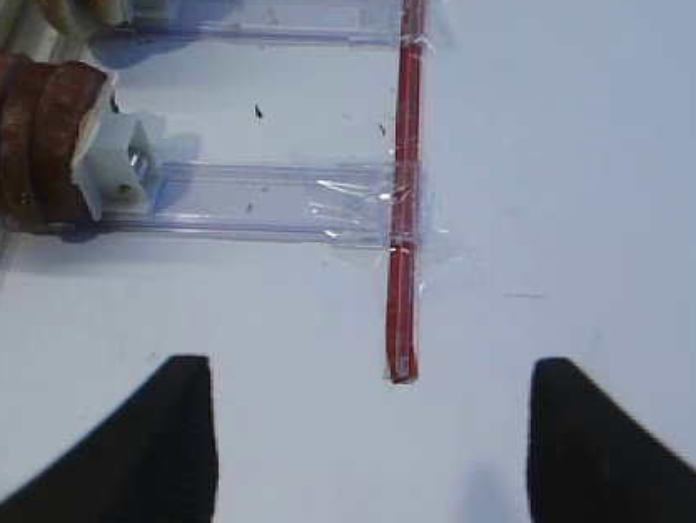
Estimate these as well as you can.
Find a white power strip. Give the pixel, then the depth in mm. I can't see the white power strip here.
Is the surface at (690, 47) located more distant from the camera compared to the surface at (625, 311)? Yes
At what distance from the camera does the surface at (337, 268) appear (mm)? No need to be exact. 326 mm
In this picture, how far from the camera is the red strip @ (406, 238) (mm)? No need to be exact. 332 mm
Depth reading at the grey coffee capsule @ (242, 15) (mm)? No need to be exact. I can't see the grey coffee capsule here.
